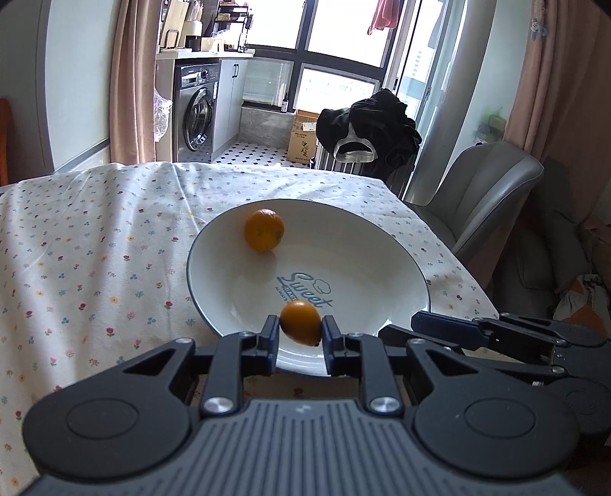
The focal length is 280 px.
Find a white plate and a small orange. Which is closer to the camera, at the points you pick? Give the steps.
White plate: at (336, 259), depth ≈ 29.1 cm
Small orange: at (264, 228), depth ≈ 26.0 cm
Comparison: 26.0 < 29.1
Closer to the camera: small orange
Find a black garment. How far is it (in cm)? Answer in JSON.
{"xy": [378, 119], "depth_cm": 102.3}
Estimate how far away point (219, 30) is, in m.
1.893
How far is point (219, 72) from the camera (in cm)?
166.0
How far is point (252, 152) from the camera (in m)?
2.431
